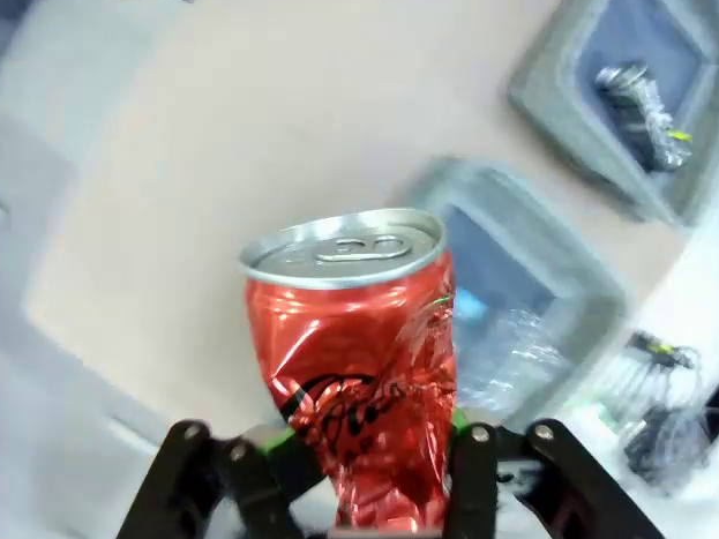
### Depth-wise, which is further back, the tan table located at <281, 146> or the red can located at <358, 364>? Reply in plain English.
Measured from the camera, the farther of the tan table located at <281, 146> and the red can located at <358, 364> is the tan table.

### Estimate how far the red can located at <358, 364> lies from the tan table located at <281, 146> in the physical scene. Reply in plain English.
Measured in 3D, the distance from the tan table located at <281, 146> to the red can located at <358, 364> is 28.1 cm.

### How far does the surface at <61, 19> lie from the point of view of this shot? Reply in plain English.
The picture puts the surface at <61, 19> at a depth of 28.2 cm.

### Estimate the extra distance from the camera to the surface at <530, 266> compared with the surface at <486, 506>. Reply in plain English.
The offset in depth of the surface at <530, 266> relative to the surface at <486, 506> is 30.1 cm.

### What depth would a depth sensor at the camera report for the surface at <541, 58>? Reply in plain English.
The surface at <541, 58> lies at roughly 29.5 cm from the camera.

